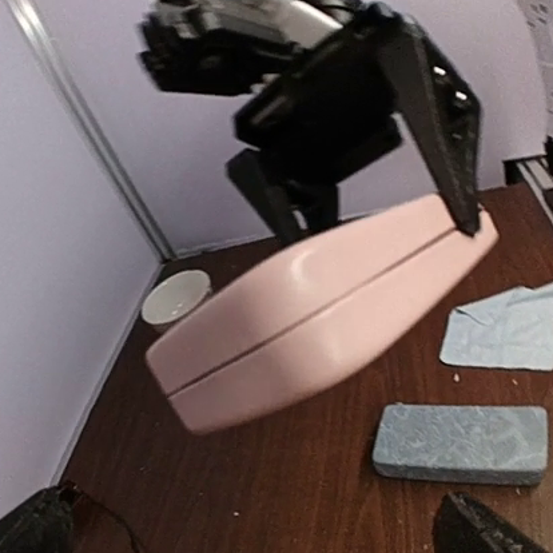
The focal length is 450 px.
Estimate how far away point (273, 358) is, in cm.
9.1
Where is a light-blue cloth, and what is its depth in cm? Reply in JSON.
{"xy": [508, 329], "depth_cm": 45.1}
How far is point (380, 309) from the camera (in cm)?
9.6
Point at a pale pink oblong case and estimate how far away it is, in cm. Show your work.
Pixel: (323, 306)
Opposite edges: (291, 247), (364, 366)
Apparent size = sqrt((364 - 291)^2 + (366 - 247)^2) = 140 px
True size: about 2.9 cm
Distance from the camera = focal length * true size / apparent size = 450 * 2.9 / 140 = 9.3 cm
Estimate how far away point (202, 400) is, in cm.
10.9
